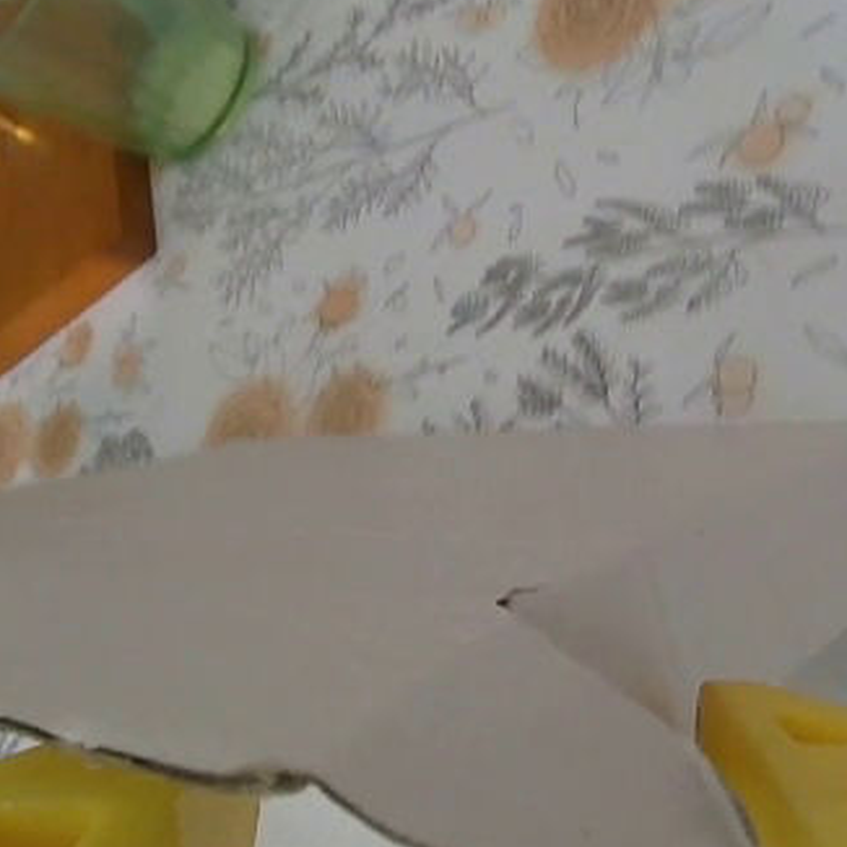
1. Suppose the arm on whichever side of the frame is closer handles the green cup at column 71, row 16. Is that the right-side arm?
no
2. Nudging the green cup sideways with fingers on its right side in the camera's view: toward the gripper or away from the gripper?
away from the gripper
